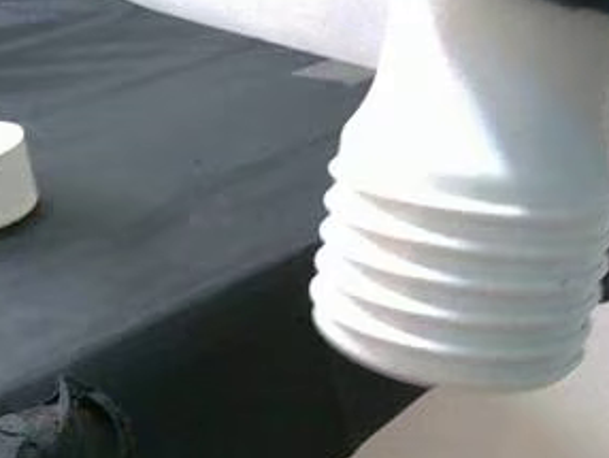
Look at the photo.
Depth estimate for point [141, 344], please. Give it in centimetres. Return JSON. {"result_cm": 33.9}
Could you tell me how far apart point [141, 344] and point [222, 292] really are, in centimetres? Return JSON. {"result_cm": 4.1}
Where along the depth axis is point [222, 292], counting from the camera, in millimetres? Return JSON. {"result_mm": 359}
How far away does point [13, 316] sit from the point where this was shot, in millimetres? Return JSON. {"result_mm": 355}
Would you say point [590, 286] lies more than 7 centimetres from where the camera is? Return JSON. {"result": true}
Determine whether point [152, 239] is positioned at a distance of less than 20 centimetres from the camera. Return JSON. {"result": false}
